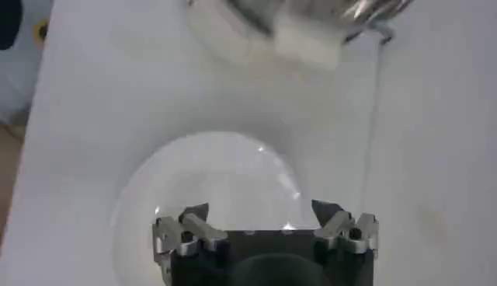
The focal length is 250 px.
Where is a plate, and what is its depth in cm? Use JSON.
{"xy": [210, 187], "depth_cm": 41.4}
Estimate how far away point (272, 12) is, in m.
0.257
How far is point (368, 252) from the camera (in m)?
0.128
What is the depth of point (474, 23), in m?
0.418
